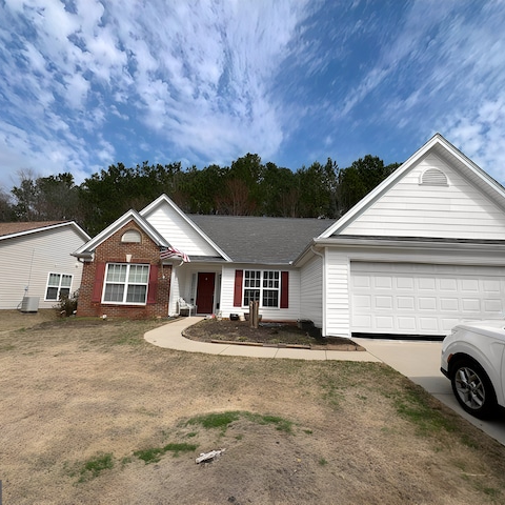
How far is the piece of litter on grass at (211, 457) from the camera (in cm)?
269.9
